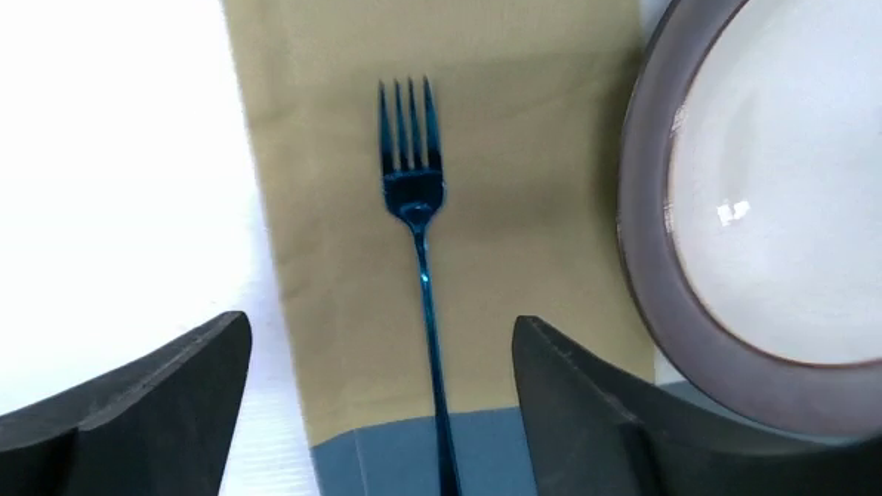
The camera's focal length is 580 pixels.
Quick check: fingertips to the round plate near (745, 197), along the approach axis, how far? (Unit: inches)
about 3.3 inches
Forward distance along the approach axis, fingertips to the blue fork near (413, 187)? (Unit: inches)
about 3.3 inches
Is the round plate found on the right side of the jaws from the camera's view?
yes
